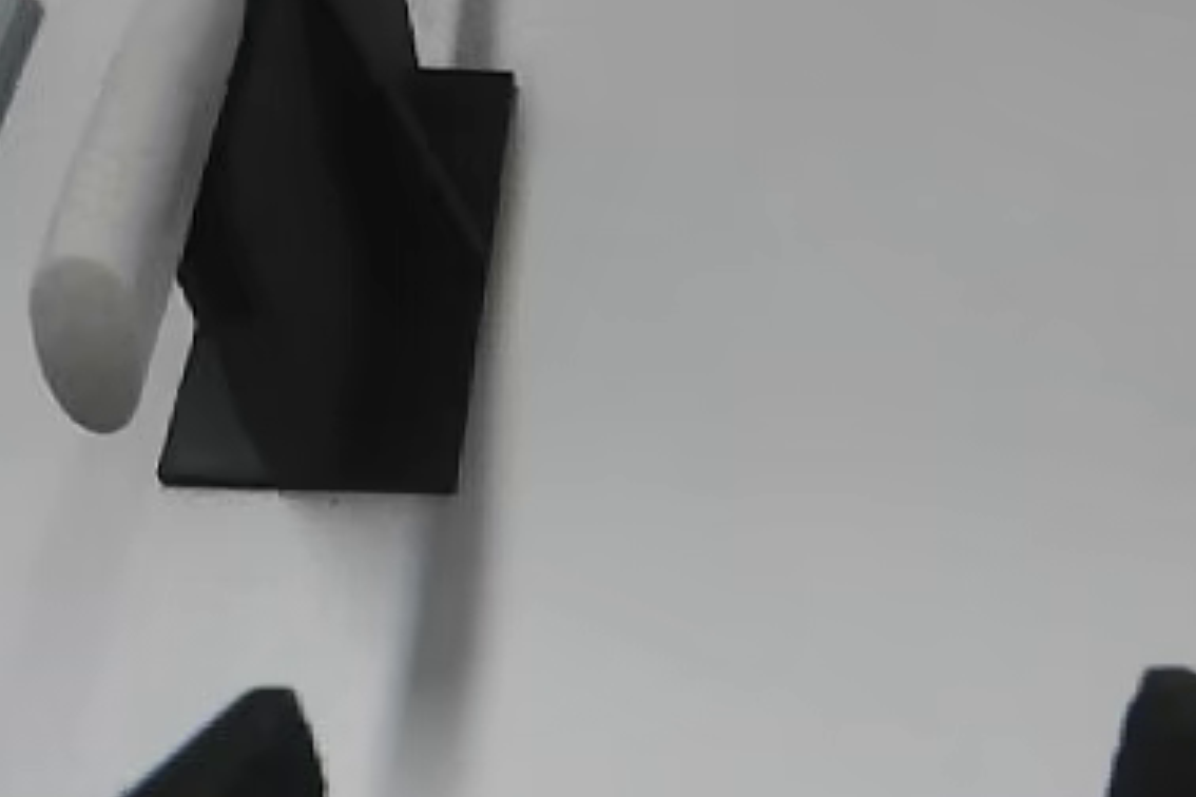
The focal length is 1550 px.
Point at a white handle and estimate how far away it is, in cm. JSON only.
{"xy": [150, 134], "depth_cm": 29.3}
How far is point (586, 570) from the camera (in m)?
0.412
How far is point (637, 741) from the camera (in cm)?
38.7
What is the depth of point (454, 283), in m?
0.455
